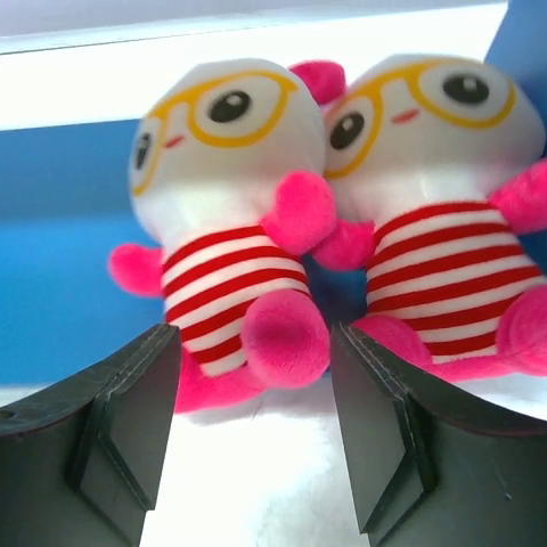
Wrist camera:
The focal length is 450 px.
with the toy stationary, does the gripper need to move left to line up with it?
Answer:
nope
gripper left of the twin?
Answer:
yep
